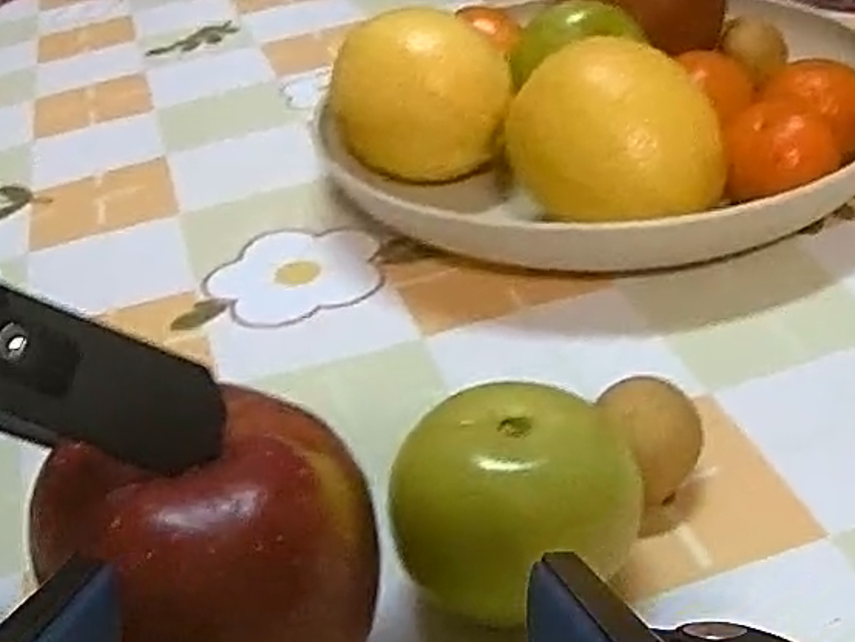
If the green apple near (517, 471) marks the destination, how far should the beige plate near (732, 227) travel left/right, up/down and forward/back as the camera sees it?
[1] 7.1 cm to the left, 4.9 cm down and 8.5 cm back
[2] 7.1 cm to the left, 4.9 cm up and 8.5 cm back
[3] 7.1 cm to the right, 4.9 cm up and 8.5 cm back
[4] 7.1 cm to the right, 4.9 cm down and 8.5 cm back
[1] 7.1 cm to the left, 4.9 cm down and 8.5 cm back
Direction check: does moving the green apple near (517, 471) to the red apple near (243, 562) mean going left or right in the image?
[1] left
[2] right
[1] left
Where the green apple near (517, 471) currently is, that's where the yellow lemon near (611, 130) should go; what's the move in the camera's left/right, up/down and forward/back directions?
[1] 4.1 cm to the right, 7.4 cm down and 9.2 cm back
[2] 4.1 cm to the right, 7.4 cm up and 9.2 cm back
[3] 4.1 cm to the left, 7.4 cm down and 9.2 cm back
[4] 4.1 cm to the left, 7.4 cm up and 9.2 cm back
[3] 4.1 cm to the left, 7.4 cm down and 9.2 cm back
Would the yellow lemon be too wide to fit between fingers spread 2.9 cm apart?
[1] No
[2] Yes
[2] Yes
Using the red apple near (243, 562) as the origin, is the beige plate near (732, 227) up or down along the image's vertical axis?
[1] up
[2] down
[1] up
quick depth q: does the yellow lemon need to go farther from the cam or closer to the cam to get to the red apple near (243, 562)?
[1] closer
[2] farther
[1] closer
